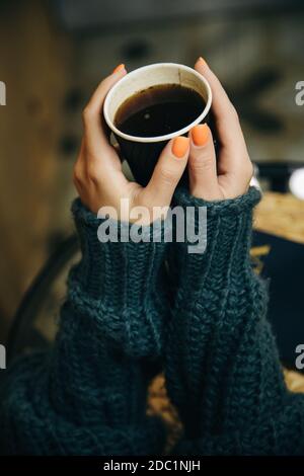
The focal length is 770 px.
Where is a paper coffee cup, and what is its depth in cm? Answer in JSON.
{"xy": [135, 84], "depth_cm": 58.5}
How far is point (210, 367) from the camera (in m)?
0.630
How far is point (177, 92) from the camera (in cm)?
58.9
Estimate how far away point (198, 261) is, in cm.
59.6
